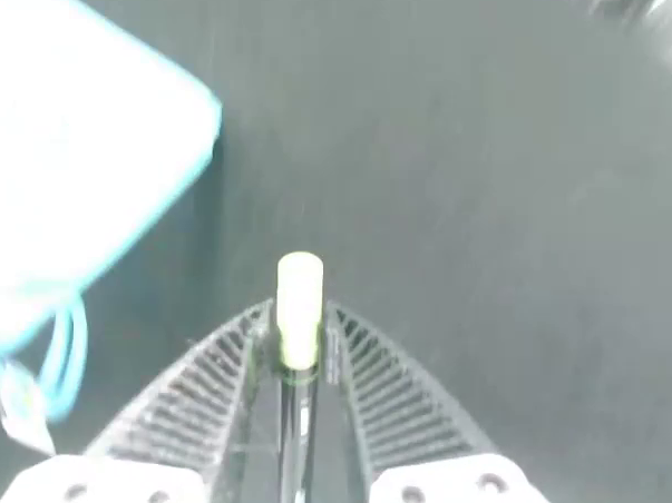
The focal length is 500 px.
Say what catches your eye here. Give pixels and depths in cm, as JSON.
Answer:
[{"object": "pen", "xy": [301, 298], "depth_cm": 12.0}]

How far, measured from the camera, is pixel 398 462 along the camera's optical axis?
0.275ft

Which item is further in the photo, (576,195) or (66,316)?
(576,195)

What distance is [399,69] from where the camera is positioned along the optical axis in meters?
0.36

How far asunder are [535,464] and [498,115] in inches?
9.09

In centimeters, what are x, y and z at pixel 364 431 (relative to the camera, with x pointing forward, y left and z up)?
(9.0, -0.5, -3.2)

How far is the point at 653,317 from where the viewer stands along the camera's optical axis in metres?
0.34

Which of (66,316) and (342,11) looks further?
(342,11)

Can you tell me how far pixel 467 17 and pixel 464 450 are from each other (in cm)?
37.6

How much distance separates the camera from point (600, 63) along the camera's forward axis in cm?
39.9

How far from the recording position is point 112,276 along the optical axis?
273 mm

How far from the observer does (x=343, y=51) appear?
0.35m

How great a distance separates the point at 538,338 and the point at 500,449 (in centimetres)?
7.2

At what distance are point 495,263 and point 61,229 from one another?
257 millimetres

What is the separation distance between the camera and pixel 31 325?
25.8cm

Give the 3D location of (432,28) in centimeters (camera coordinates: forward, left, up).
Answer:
(37.5, -7.2, 16.6)

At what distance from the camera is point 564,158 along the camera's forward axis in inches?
14.32
